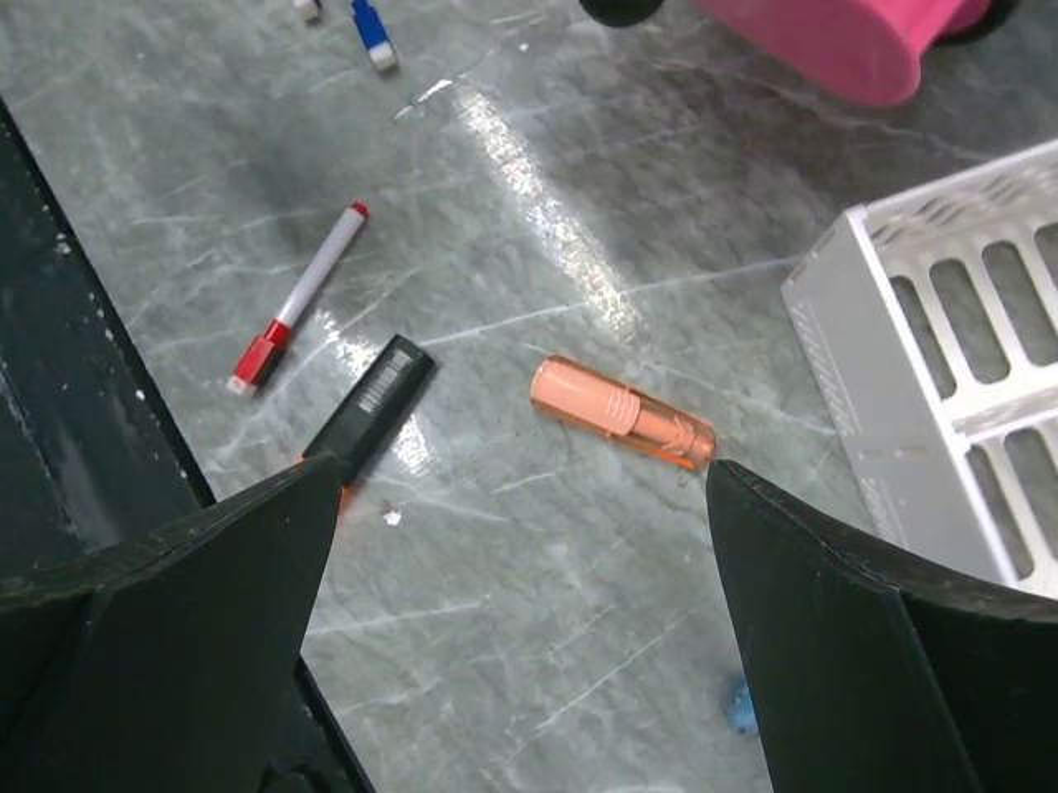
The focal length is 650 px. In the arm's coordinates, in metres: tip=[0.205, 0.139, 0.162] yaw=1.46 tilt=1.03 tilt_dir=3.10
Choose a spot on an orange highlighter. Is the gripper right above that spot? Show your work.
Orange highlighter: pixel (571, 392)
Going straight down, the gripper lands at: (575, 484)
Error right in the picture: about 0.000 m
Error up in the picture: about 0.040 m
Picture right, in the arm's axes = (cos(yaw), sin(yaw)) = (cos(1.46), sin(1.46)) = (0.111, 0.994)
Picture up, in the arm's axes = (-sin(yaw), cos(yaw)) = (-0.994, 0.111)
Move = error right * picture right + error up * picture up = 0.000 * (0.111, 0.994) + 0.040 * (-0.994, 0.111) = (-0.040, 0.004) m
Target = tip + move = (0.205, 0.139) + (-0.040, 0.004) = (0.165, 0.143) m
Length of the move = sqrt((-0.040)^2 + 0.004^2) = 0.040 m
Lined up (within 0.02 m)? 0.040 >= 0.02, so no
